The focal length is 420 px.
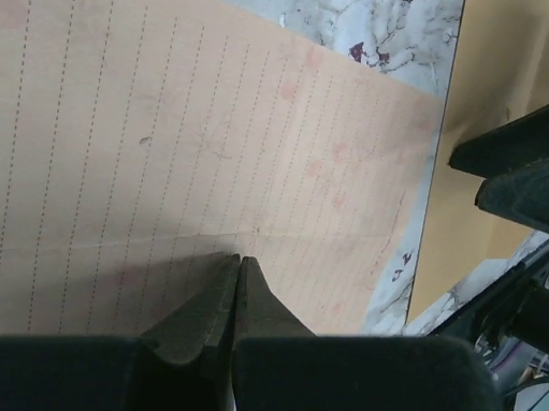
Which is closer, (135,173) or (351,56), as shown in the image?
(135,173)

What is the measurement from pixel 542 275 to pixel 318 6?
489 mm

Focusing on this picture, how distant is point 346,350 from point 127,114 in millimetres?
92

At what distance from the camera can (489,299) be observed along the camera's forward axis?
394 mm

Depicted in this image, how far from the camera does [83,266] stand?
0.371 feet

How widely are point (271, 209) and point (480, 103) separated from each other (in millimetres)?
153

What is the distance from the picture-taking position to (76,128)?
0.099 meters

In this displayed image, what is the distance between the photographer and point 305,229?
0.173 m

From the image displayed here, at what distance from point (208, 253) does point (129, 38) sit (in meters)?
0.072

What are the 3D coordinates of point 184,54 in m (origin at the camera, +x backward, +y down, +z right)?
(-0.110, -0.040, -0.024)

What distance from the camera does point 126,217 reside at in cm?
11.6

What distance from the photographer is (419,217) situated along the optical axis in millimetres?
239

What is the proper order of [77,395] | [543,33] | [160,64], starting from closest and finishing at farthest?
[77,395] < [160,64] < [543,33]

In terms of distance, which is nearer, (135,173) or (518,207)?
(135,173)

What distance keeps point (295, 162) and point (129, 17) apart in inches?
3.01

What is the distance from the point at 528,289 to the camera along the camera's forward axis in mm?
451

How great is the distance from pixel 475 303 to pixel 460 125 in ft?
0.693

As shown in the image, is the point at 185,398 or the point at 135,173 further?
the point at 135,173

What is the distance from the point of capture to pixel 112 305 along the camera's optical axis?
124 millimetres

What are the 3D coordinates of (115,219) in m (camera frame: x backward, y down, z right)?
(-0.114, 0.004, -0.044)

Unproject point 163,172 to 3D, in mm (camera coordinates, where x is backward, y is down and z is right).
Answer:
(-119, -9, -32)

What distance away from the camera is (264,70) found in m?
0.130

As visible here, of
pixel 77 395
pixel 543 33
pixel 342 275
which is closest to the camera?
pixel 77 395
